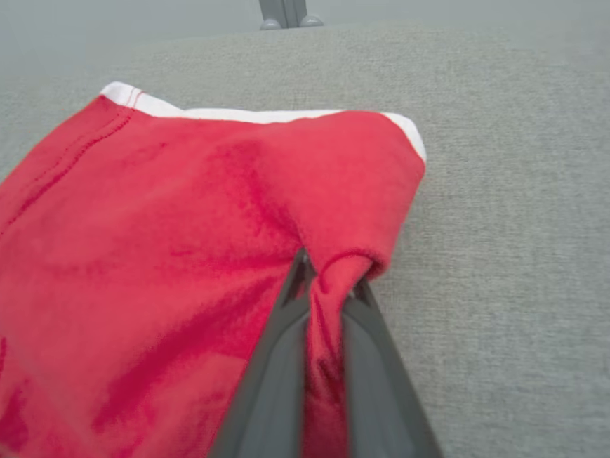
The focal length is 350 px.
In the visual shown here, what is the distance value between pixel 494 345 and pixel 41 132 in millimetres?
316

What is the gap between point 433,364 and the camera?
0.437ft

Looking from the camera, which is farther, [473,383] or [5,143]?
[5,143]

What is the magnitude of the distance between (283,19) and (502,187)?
1.748ft

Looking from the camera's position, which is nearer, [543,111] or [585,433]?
[585,433]

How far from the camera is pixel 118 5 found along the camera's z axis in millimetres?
585

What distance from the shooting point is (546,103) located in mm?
199

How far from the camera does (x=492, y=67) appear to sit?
225 mm

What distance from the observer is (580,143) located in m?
0.179

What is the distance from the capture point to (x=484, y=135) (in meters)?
0.191

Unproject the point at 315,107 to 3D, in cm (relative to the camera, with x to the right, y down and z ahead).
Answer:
(0.7, -7.8, 22.2)

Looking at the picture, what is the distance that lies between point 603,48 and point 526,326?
21.9 cm

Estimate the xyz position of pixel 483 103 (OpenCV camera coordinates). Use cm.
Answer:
(10.8, -7.6, 20.5)

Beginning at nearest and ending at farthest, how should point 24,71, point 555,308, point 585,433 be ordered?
point 585,433 < point 555,308 < point 24,71

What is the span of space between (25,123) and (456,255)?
320mm

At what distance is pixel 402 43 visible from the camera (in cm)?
25.6

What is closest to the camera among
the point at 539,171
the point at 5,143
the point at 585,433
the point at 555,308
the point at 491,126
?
the point at 585,433

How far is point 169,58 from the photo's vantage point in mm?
294

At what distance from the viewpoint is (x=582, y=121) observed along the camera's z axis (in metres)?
0.188

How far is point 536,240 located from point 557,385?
0.200ft

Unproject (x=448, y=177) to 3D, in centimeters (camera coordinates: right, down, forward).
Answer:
(7.4, -2.7, 17.8)

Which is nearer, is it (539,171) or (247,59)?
(539,171)
